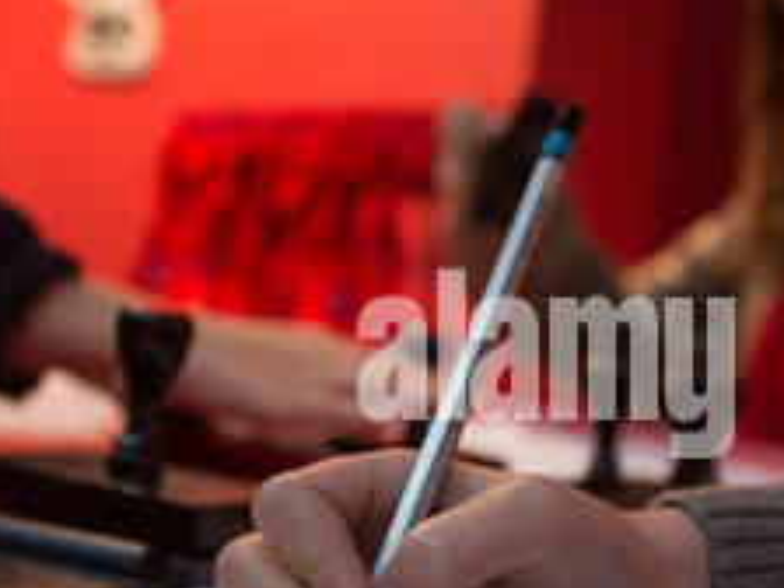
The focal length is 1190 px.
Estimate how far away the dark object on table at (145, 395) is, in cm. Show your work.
Endpoints: (157, 310), (142, 491)
Actual span ~ 6.4 cm
Span in the image = sqrt((157 - 142)**2 + (491 - 310)**2) = 182 px
Depth = focal length * actual span / span in the image = 1190 * 6.4 / 182 = 41.8 cm
